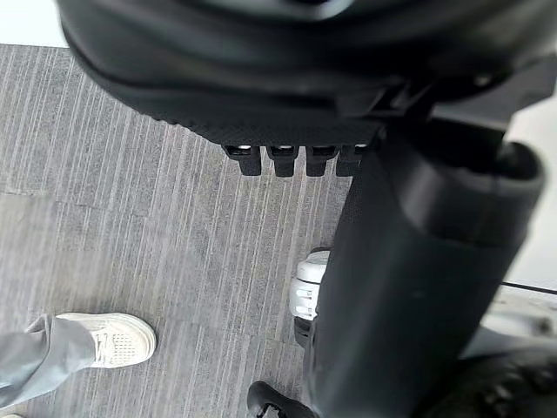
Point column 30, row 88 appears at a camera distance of seventy-two centimetres.
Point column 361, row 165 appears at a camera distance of six centimetres.
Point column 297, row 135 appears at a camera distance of seven centimetres.
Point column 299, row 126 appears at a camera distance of six centimetres.
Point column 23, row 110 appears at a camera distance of seventy-one centimetres.
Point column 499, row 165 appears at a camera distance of five centimetres.
